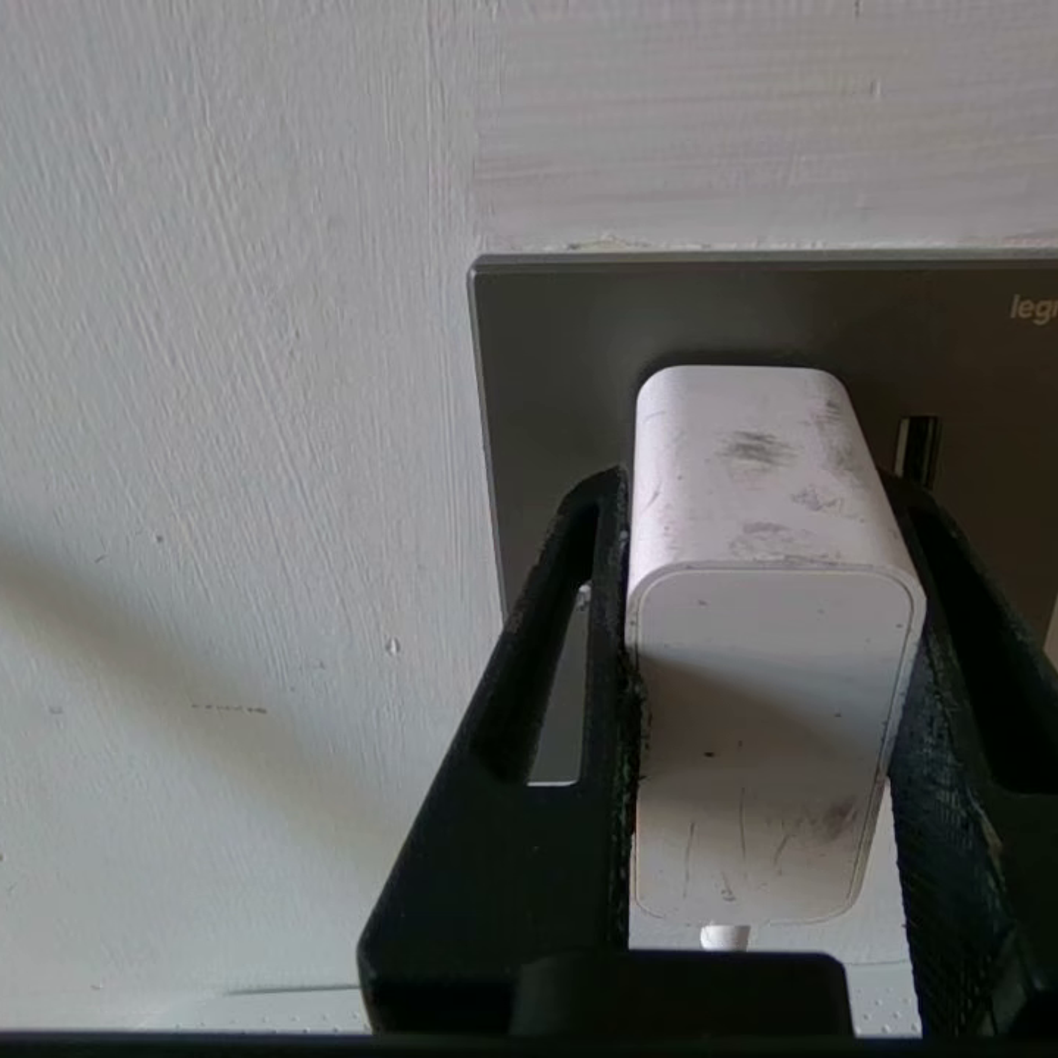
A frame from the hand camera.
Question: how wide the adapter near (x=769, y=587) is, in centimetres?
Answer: About 3.0 cm across.

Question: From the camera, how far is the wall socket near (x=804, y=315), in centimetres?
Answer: That's 12.9 cm.

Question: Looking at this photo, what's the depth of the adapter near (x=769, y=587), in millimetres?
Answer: The adapter near (x=769, y=587) sits about 94 mm away.

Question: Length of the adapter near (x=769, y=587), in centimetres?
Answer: Maybe 7.2 cm.

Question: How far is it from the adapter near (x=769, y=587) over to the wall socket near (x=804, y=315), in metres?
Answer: Straight line: 0.050 m.

